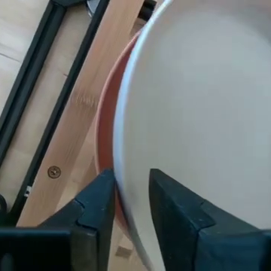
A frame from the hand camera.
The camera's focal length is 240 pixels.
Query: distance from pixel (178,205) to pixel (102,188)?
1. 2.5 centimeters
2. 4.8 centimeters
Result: 1
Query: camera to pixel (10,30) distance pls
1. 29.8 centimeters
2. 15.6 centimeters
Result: 1
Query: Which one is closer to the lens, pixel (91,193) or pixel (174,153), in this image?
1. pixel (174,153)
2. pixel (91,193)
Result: 2
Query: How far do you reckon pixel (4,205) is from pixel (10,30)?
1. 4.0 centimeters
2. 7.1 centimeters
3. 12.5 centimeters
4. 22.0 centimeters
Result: 4
